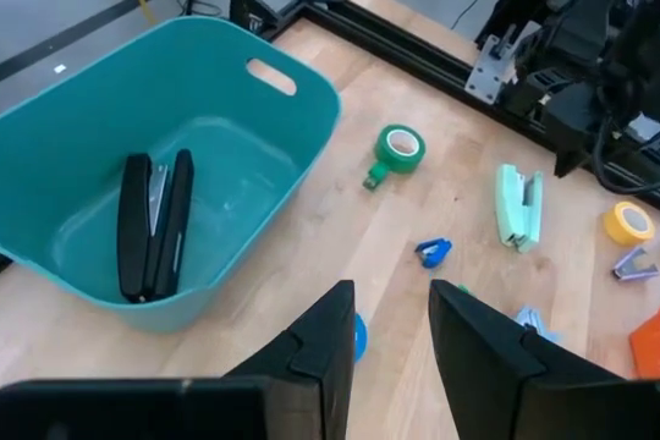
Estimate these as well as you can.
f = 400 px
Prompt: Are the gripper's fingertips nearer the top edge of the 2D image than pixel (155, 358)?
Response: yes

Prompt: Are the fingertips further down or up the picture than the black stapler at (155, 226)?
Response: down

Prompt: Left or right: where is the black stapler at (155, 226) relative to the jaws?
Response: left

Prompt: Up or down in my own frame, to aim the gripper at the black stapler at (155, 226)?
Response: down

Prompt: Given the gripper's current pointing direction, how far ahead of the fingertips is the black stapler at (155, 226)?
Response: 9.3 in

